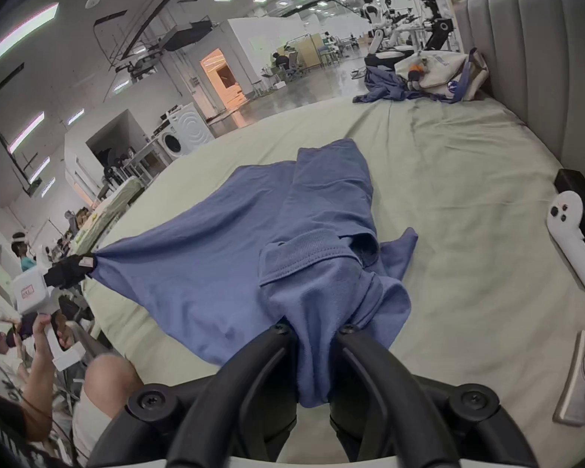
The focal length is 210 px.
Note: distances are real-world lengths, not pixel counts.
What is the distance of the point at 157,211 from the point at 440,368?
990mm

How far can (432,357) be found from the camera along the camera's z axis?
0.151 metres

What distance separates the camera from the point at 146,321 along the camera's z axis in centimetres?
35.8

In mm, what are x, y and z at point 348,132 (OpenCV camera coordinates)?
(147, -273, 516)

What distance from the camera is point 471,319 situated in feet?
0.496

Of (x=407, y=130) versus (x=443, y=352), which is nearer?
(x=443, y=352)

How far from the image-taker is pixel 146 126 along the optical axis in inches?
212.25

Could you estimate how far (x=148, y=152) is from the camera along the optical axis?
319.6 centimetres

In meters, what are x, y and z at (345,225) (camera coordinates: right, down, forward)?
(0.060, -0.010, 0.236)

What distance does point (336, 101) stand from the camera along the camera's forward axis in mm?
793

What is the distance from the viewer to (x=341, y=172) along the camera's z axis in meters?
0.361

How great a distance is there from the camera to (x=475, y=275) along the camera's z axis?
0.175 meters

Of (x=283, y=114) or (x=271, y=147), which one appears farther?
(x=283, y=114)

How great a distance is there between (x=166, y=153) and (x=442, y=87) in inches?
157.10

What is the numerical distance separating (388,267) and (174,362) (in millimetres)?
346

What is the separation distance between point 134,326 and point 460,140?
31.68 inches

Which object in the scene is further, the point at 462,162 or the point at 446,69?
the point at 446,69
